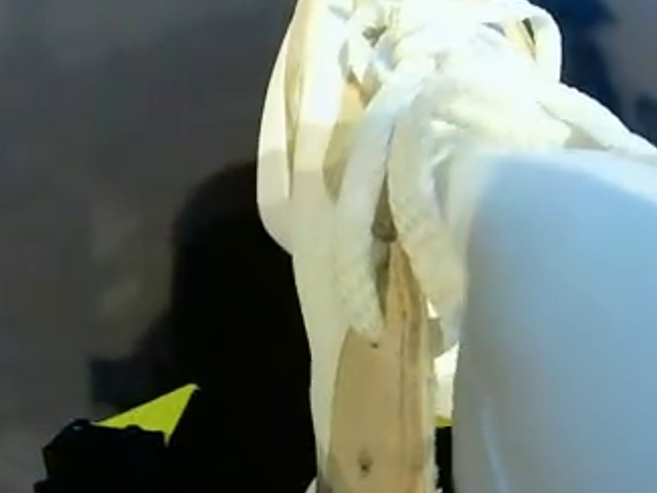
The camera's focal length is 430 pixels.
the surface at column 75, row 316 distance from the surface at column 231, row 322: 0.062 m
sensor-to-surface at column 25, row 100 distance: 0.149 m
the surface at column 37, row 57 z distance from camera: 0.152 m
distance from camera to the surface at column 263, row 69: 0.165 m
